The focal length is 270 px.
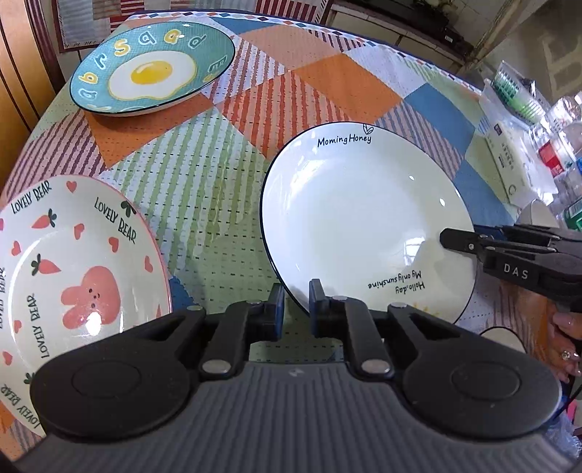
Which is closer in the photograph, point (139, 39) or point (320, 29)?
point (139, 39)

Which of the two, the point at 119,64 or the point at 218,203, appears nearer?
the point at 218,203

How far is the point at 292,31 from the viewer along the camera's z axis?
0.37 m

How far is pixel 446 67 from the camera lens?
42.71 inches

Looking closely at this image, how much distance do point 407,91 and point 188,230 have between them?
0.38 m

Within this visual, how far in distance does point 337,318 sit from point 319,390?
1.97 inches

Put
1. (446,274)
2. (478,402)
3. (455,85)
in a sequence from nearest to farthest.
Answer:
(478,402), (446,274), (455,85)

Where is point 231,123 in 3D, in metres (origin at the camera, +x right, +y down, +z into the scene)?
(-0.063, -0.101, 0.253)

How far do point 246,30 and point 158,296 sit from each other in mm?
402

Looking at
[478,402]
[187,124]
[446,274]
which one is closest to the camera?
[478,402]

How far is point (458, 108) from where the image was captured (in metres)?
0.40

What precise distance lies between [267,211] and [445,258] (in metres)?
0.17

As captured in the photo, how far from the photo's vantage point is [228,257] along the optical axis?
198mm

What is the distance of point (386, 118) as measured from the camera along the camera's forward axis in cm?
31.5

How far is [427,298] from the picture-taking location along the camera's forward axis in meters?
0.21

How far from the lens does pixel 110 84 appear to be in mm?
235

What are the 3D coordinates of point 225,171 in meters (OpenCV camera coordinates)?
(-0.060, -0.046, 0.228)

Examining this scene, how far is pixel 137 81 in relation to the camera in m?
0.24

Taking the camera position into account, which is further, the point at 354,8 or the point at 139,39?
the point at 354,8

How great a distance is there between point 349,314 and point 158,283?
0.12 metres

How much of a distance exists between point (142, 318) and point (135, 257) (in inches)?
1.66

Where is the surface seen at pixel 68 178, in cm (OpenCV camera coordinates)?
(-17.7, -3.6, 15.5)

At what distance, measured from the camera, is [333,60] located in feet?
1.15
